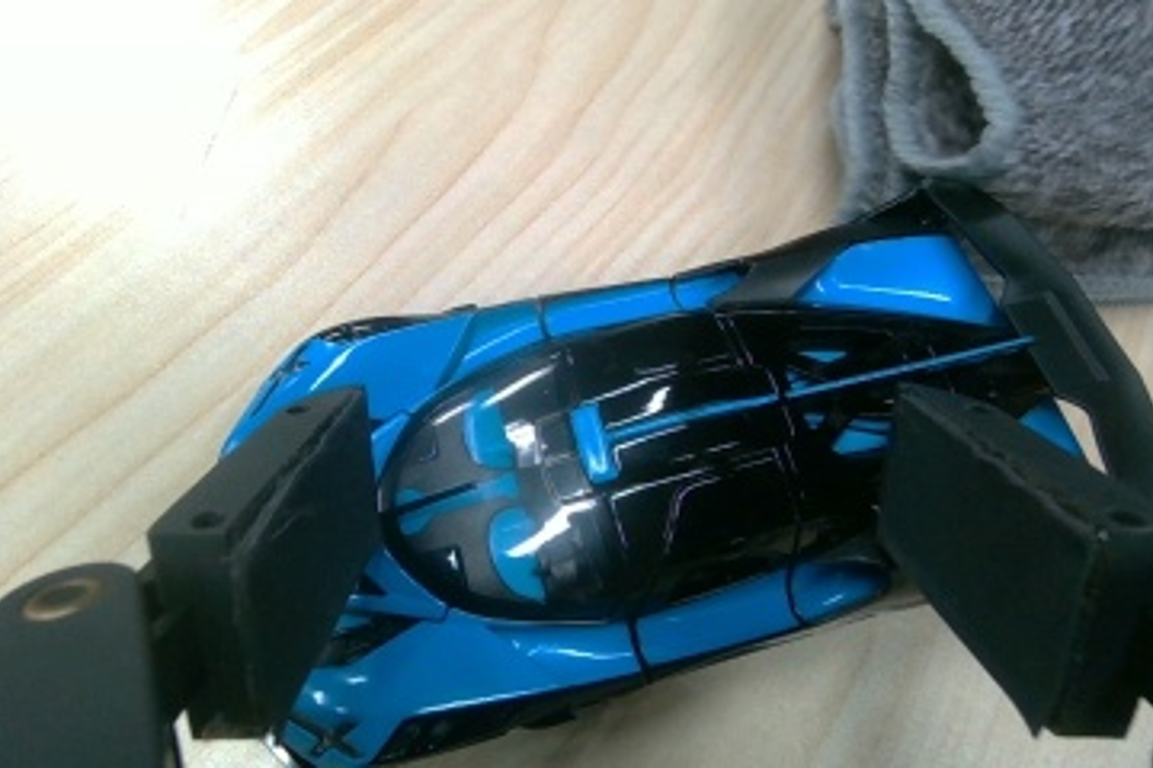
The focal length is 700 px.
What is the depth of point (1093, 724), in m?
0.062
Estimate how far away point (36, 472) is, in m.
0.125
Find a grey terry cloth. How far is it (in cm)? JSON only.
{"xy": [1052, 100], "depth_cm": 13.0}
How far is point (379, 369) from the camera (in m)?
0.112
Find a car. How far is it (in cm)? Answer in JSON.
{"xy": [629, 440], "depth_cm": 9.9}
